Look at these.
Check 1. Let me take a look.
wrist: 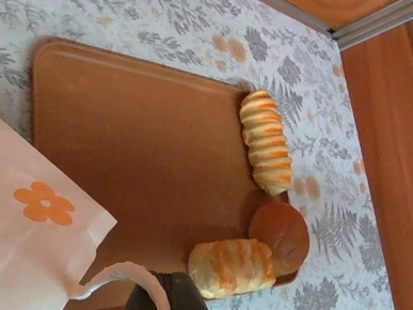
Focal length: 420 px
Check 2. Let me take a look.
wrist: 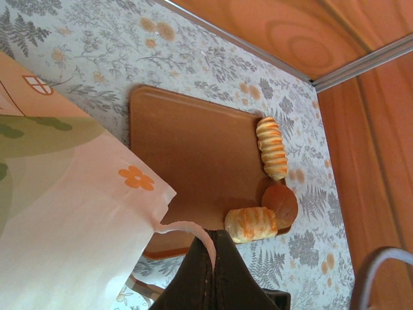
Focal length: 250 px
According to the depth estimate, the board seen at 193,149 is 0.455m from the camera.
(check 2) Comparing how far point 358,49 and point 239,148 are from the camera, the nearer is point 239,148.
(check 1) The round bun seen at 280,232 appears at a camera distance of 0.530m.
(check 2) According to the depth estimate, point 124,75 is 0.407m from the camera.
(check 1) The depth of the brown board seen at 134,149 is 0.447m.
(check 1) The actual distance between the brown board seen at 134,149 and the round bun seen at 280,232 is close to 0.213m.
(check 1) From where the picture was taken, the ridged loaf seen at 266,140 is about 0.572m away.
